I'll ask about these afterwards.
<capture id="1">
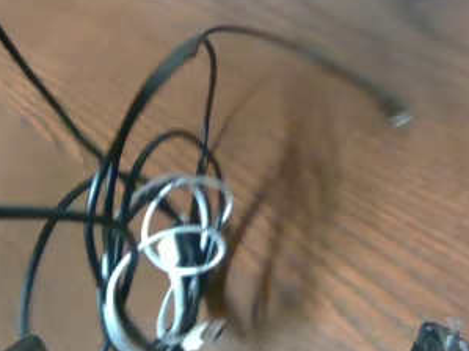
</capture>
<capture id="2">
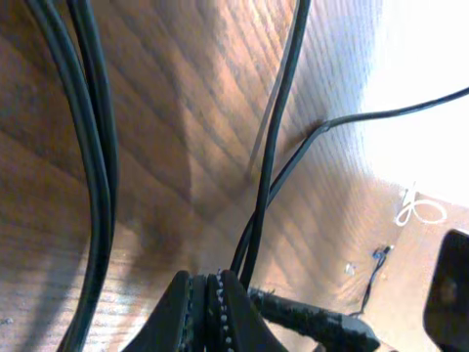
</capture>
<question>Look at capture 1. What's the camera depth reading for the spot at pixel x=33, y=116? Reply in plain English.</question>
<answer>Estimated at 0.566 m.</answer>
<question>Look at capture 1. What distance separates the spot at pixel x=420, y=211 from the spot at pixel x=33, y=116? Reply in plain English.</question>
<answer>About 0.428 m, straight-line.</answer>
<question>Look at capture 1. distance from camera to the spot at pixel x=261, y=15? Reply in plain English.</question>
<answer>That's 0.472 m.</answer>
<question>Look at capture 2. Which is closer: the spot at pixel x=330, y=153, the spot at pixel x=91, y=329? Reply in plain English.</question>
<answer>Looks like the spot at pixel x=91, y=329.</answer>
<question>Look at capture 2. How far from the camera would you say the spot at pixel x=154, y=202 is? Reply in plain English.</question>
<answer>Depth: 0.107 m.</answer>
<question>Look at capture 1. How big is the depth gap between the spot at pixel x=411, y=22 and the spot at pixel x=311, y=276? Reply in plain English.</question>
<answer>About 0.054 m.</answer>
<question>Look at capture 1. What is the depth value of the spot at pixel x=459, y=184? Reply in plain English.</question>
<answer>It's roughly 0.326 m from the lens.</answer>
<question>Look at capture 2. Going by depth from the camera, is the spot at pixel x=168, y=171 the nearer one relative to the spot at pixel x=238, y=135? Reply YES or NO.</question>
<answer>YES</answer>
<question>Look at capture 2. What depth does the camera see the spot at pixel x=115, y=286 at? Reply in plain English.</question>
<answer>It's about 0.106 m away.</answer>
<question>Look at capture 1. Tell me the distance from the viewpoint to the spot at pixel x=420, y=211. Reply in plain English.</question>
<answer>0.329 m, roughly.</answer>
